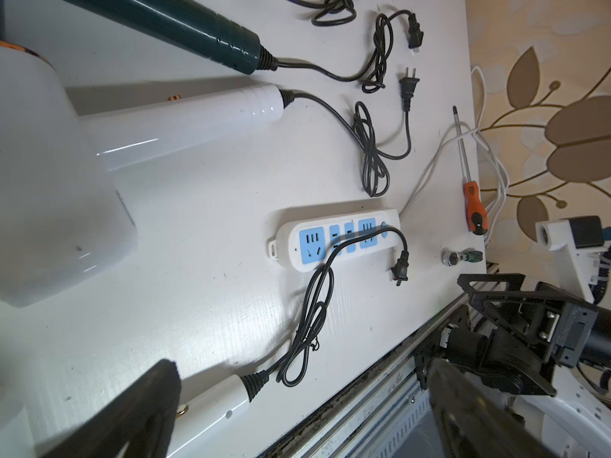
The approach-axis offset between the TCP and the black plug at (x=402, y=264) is 9.9 in.
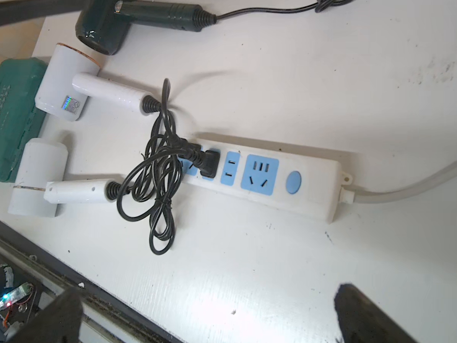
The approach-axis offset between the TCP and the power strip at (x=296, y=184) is 5.2 in.
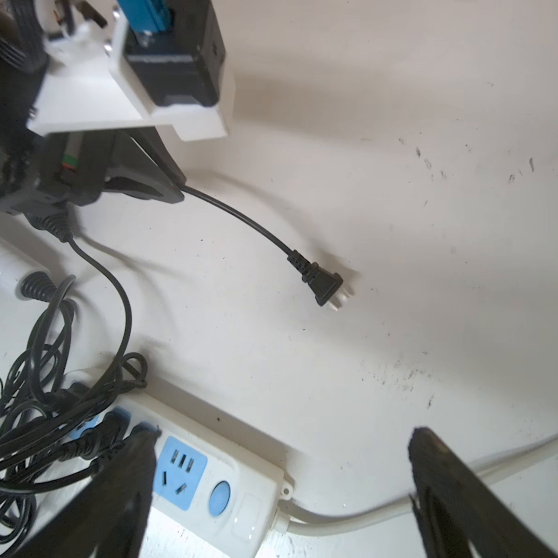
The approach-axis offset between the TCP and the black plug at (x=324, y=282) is 6.4 in.
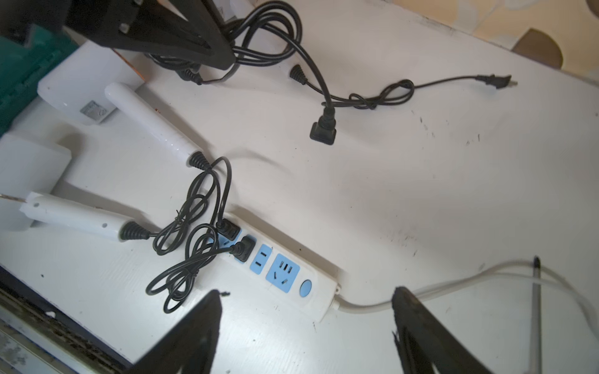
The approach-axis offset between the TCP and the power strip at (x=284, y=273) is 5.1 in.
